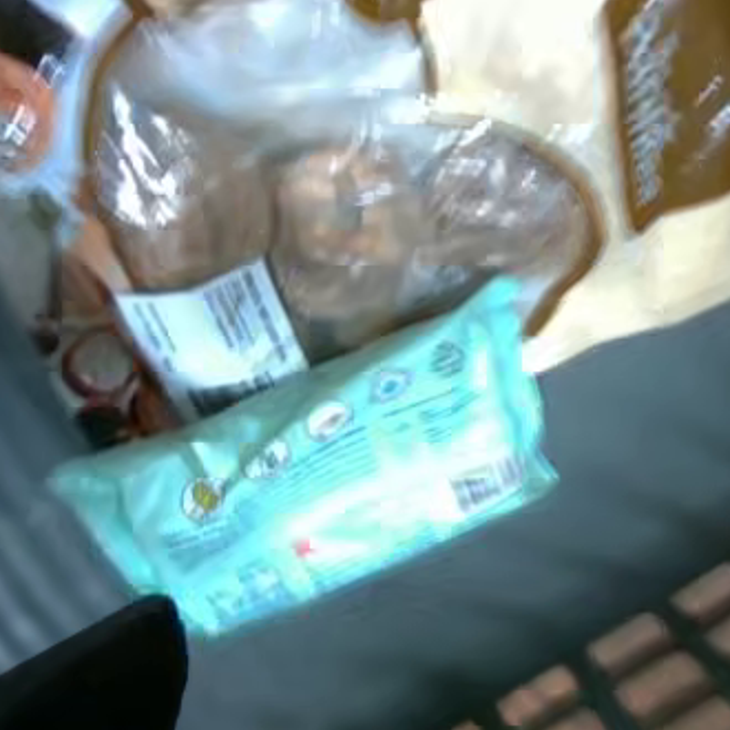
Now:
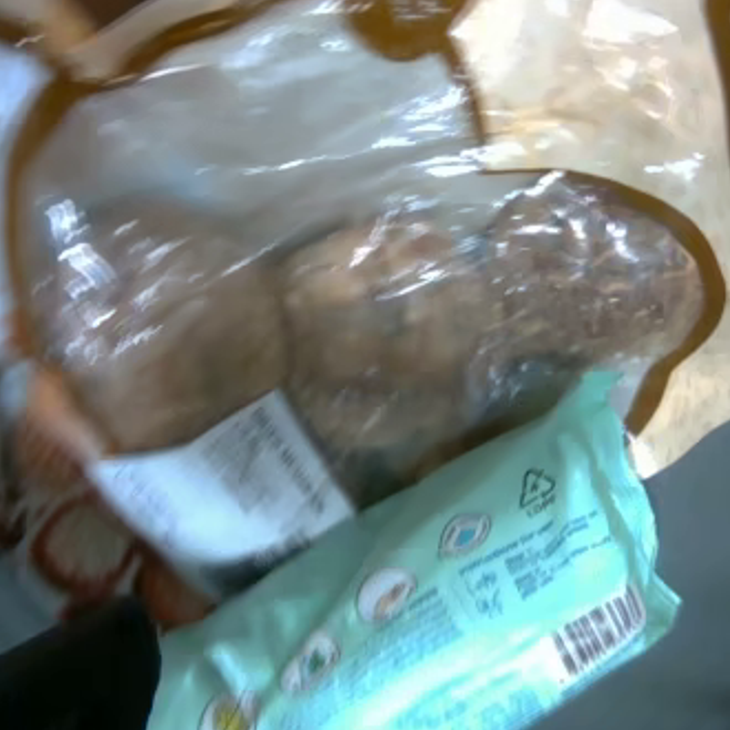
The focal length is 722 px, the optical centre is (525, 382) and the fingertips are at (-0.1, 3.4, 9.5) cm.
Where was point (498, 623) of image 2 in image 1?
[410, 462]
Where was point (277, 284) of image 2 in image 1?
[272, 179]
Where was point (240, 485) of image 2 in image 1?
[227, 326]
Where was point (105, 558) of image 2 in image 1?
[114, 376]
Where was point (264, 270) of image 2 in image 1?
[263, 167]
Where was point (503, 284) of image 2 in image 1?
[438, 203]
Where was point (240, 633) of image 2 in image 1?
[214, 436]
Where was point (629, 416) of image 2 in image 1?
[527, 323]
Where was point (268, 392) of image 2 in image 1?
[256, 260]
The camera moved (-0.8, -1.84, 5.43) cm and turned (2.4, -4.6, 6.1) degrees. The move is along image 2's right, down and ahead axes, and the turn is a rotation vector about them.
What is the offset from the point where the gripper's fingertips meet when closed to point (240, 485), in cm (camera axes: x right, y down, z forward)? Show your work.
Match in image 1: (227, 326)
Lens distortion: small
Corrected for the turn = (227, 326) rotated by (-2.4, 4.6, -6.1) degrees = (291, 385)
Shift in y = 385 - 485 = -100 px
Pixels from centre = 385 - 382 = 3 px
Depth = (focal length * move down - pixels from centre * move ahead) / shift = (722 * (-1.84) - 3 * 5.43) / (-100) = (-1328.48 - 16.29) / (-100) = -1344.77 / (-100) = 13.4 cm
Right of the camera = (x - centre x) * depth / focal length = (240 - 525) * 13.4 / 722 = -5.3 cm
Down from the camera = (y - centre y) * depth / focal length = (485 - 382) * 13.4 / 722 = 1.9 cm
From the fingertips = (right, down, depth) - fingertips = (-5.3, 1.9, 13.4) - (-0.1, 3.4, 9.5) = (-5.2, -1.5, 3.9) cm
Would the fingertips close on that exact spot? no
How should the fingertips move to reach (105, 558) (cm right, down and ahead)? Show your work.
Match in image 1: (114, 376)
Lens distortion: small
Corrected for the turn = (114, 376) rotated by (-2.4, 4.6, -6.1) degrees = (190, 445)
Shift in y = 445 - 558 = -113 px
Pixels from centre = 445 - 382 = 63 px
Depth = (focal length * move down - pixels from centre * move ahead) / shift = (722 * (-1.84) - 63 * 5.43) / (-113) = (-1328.48 - 342.09) / (-113) = -1670.57 / (-113) = 14.8 cm
Right of the camera = (x - centre x) * depth / focal length = (105 - 525) * 14.8 / 722 = -8.6 cm
Down from the camera = (y - centre y) * depth / focal length = (558 - 382) * 14.8 / 722 = 3.6 cm
From the fingertips = (right, down, depth) - fingertips = (-8.6, 3.6, 14.8) - (-0.1, 3.4, 9.5) = (-8.5, 0.2, 5.3) cm
Would the fingertips close on that exact spot? no
